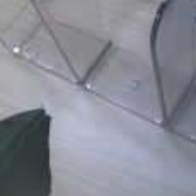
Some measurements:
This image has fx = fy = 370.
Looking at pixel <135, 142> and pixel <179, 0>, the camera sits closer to pixel <179, 0>.
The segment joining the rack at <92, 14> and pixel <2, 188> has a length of 8.4 inches.
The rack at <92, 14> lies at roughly 10.8 inches from the camera.
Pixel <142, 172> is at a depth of 10.3 inches.
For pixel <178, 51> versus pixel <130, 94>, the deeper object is pixel <130, 94>.
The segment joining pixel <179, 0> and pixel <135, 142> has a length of 4.9 inches.
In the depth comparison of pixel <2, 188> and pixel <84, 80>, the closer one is pixel <2, 188>.
